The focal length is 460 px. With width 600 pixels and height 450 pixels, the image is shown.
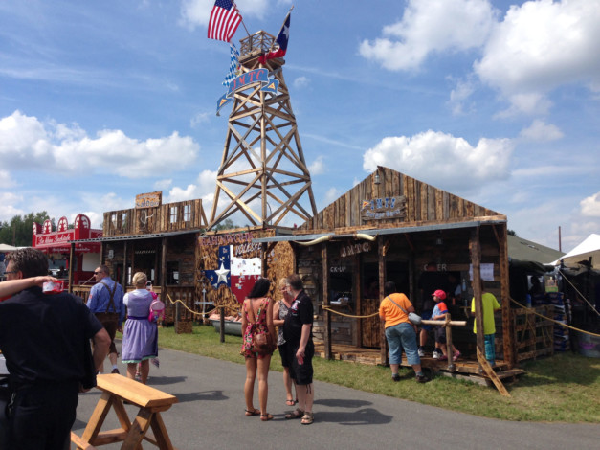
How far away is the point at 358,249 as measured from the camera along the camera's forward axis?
403 inches

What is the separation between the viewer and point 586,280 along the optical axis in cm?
1292

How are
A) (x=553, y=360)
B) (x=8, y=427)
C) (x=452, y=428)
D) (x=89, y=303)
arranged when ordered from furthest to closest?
(x=553, y=360)
(x=89, y=303)
(x=452, y=428)
(x=8, y=427)

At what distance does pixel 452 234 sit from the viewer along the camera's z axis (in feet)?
34.0

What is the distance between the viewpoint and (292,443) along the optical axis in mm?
5156

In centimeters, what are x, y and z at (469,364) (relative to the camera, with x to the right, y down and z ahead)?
(313, 258, 860)

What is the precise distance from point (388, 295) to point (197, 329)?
882 cm

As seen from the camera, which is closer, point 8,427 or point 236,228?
point 8,427

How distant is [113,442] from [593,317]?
42.9 feet

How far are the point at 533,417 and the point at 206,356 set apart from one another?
6989 mm

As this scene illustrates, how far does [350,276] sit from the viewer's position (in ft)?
39.0

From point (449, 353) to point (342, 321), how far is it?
12.6 feet

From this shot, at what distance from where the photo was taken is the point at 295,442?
5191 mm

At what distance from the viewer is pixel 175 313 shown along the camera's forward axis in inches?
620

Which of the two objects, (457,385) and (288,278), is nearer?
(288,278)

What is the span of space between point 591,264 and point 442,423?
8910mm

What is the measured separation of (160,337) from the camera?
44.4 ft

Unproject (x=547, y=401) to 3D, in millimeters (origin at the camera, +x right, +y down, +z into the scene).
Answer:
(3847, 2740, 7215)

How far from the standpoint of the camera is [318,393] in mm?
7465

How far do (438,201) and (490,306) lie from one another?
2.47m

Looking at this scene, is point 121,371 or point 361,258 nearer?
point 121,371

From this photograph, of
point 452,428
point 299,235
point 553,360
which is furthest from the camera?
point 299,235

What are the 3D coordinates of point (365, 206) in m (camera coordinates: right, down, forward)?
(1.56, -0.45, 11.12)
